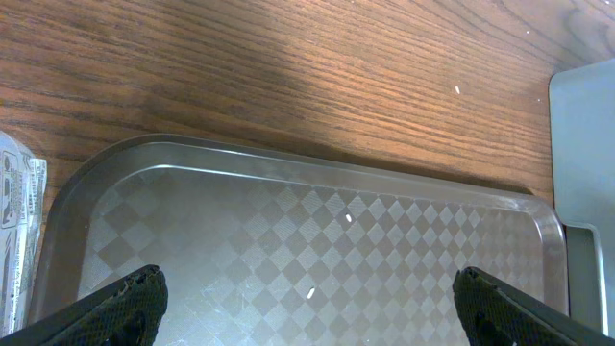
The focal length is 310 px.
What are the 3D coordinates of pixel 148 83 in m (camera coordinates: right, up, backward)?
(-0.089, 0.050, -0.172)

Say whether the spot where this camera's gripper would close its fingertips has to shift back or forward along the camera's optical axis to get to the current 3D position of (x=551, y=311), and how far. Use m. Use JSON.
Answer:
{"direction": "back", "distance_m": 0.029}

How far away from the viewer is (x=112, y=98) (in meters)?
0.164

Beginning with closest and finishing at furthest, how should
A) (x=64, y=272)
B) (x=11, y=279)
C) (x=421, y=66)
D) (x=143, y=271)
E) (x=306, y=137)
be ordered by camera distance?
(x=143, y=271) < (x=11, y=279) < (x=64, y=272) < (x=306, y=137) < (x=421, y=66)

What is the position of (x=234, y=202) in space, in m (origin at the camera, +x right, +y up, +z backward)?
(-0.045, -0.017, -0.185)

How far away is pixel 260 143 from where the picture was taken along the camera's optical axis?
19.7 centimetres

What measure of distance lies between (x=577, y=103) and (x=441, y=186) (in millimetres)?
202

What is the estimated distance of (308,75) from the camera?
21.7 centimetres

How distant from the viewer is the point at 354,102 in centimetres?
23.1

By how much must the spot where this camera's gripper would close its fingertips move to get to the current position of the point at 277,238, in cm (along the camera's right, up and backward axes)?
(-1.9, -0.7, -9.9)

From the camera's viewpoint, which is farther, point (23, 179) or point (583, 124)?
point (583, 124)

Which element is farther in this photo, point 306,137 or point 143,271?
point 306,137

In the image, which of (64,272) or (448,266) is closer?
(64,272)

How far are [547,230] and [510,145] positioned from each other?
92 mm

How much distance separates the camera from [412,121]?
25.5 cm

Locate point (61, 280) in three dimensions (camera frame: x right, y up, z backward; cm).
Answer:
(-11.5, -4.9, -14.3)

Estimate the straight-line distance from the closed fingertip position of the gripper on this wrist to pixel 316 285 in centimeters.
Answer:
11.5

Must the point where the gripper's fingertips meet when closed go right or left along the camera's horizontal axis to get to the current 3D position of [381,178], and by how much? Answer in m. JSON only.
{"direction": "right", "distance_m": 0.053}

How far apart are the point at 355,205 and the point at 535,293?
22.5 centimetres

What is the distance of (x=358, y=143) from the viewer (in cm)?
23.0

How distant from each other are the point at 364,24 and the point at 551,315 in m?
0.230

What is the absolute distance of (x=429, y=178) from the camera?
250 mm

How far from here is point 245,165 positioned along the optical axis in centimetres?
18.5

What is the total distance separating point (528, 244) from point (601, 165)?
0.103 m

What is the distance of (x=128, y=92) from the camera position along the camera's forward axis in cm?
16.7

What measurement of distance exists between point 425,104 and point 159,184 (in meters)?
0.213

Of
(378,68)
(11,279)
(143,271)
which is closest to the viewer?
(143,271)
